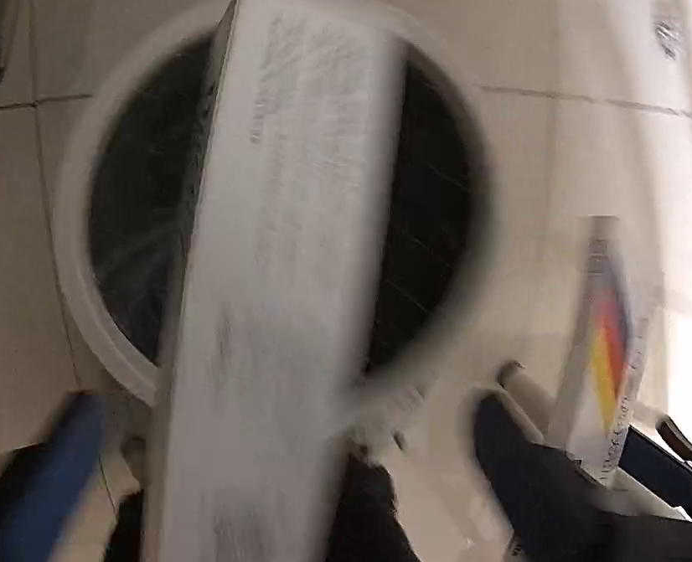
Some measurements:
The direct distance between the surface at (618, 442) and the surface at (369, 553) works out to 11.7 inches.
The direct distance between the surface at (575, 86) and the surface at (427, 234) works out to 16.3 inches.
The direct distance between the surface at (58, 374) and the surface at (524, 105) works out to 24.6 inches.
Looking through the camera, the surface at (58, 374) is about 19.8 inches away.
The surface at (369, 553) is at a depth of 17.0 inches.
Of the surface at (575, 86) and the surface at (427, 234), the camera is closer to the surface at (427, 234).
